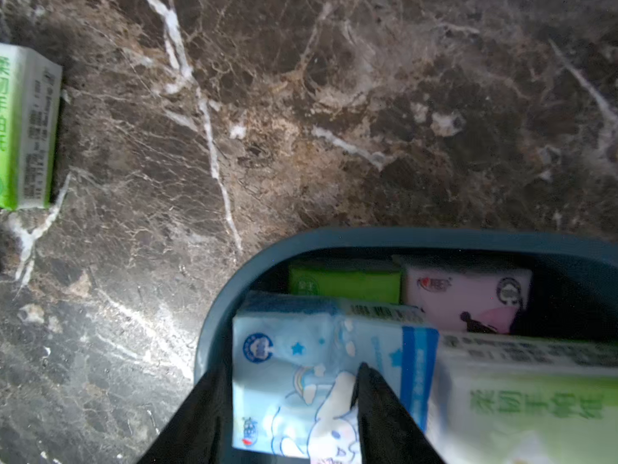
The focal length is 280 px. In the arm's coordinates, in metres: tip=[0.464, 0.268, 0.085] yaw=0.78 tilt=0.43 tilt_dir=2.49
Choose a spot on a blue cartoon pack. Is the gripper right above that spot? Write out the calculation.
Blue cartoon pack: at (293, 352)
Going straight down, the gripper lands at: (289, 374)
Gap right in the picture: about 0.001 m
Gap up in the picture: about 0.007 m
Picture right, in the arm's axes = (cos(yaw), sin(yaw)) = (cos(0.78), sin(0.78)) = (0.711, 0.703)
Picture up, in the arm's axes = (-sin(yaw), cos(yaw)) = (-0.703, 0.711)
Move = gap right * picture right + gap up * picture up = 0.001 * (0.711, 0.703) + 0.007 * (-0.703, 0.711) = (-0.004, 0.006) m
New position = tip + move = (0.464, 0.268) + (-0.004, 0.006) = (0.460, 0.274) m
Distance to move = sqrt((-0.004)^2 + 0.006^2) = 0.007 m
Lined up (within 0.02 m)? 0.007 < 0.02, so yes
